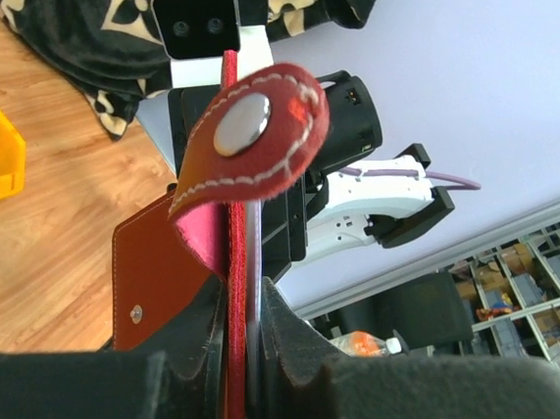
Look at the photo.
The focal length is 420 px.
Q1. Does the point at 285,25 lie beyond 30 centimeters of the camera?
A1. Yes.

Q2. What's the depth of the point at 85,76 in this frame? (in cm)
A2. ~70.4 centimeters.

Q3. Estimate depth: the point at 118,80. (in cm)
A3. ~73.5 centimeters.

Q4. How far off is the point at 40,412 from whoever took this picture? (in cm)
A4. ~2.9 centimeters.

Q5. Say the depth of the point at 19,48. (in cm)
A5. ~64.9 centimeters.

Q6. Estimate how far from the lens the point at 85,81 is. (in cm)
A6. ~71.0 centimeters.

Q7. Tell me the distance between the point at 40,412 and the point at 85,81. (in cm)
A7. ~78.7 centimeters.

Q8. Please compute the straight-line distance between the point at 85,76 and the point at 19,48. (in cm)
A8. ~10.6 centimeters.

